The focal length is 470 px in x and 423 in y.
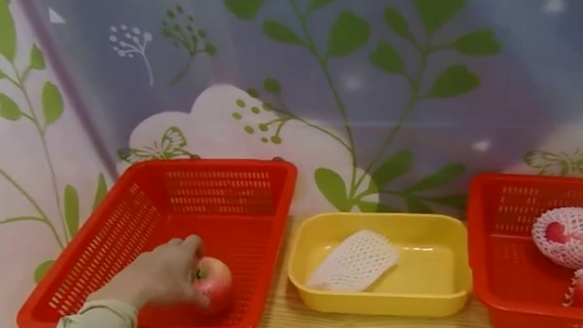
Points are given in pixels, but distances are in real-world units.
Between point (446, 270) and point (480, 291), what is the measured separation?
5.51 inches

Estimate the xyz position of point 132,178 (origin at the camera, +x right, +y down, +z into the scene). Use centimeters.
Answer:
(-24.0, 2.7, 75.3)

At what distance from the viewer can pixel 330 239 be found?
0.667m

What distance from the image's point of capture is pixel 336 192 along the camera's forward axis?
0.751m

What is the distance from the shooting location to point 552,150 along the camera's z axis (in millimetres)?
613

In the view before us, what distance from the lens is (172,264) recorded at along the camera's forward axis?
511 millimetres

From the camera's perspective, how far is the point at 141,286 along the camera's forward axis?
47.1 cm

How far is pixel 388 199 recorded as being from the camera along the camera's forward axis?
0.728m

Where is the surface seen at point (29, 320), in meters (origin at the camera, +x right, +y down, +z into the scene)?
(-0.283, 0.191, 0.528)

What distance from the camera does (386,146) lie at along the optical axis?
0.660 m

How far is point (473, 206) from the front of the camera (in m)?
0.596

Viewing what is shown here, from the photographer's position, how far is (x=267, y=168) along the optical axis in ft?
2.370

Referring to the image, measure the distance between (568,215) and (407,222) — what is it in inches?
8.47

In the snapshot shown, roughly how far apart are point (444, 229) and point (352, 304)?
190 mm

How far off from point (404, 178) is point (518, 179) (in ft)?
0.534

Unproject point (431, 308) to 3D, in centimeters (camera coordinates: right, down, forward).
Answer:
(17.8, 20.5, 56.5)
